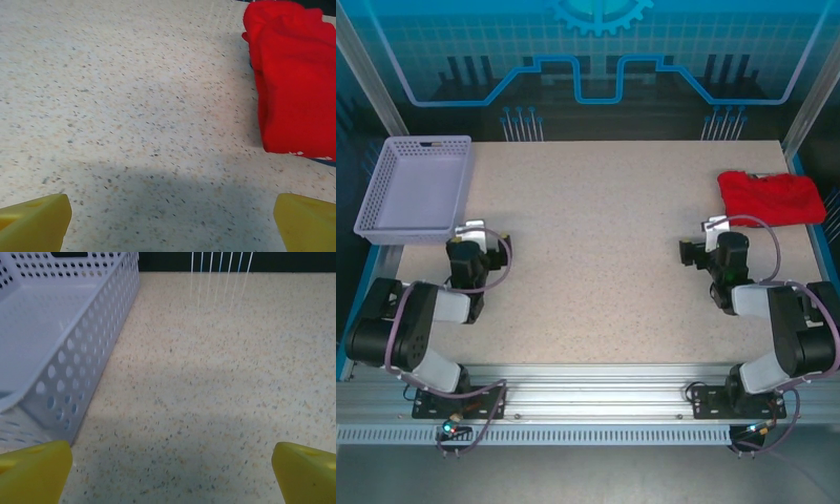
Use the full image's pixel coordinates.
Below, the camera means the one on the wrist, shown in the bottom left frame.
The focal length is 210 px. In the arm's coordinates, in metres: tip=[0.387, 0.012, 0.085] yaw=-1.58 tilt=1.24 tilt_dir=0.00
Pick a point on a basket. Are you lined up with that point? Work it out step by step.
Basket: pixel (79, 362)
Going straight down, the gripper lands at: (172, 496)
Offset right in the picture ~ -0.077 m
Offset up in the picture ~ 0.084 m
Picture right, in the arm's axes = (cos(yaw), sin(yaw)) = (cos(-1.58), sin(-1.58)) = (-0.009, -1.000)
Picture up, in the arm's axes = (-sin(yaw), cos(yaw)) = (1.000, -0.009)
Move = offset right * picture right + offset up * picture up = -0.077 * (-0.009, -1.000) + 0.084 * (1.000, -0.009) = (0.085, 0.076) m
Goal = tip + move = (0.387, 0.012) + (0.085, 0.076) = (0.472, 0.088) m
Length of the move = sqrt(0.085**2 + 0.076**2) = 0.114 m
Lined up (within 0.02 m)? 0.114 >= 0.02, so no
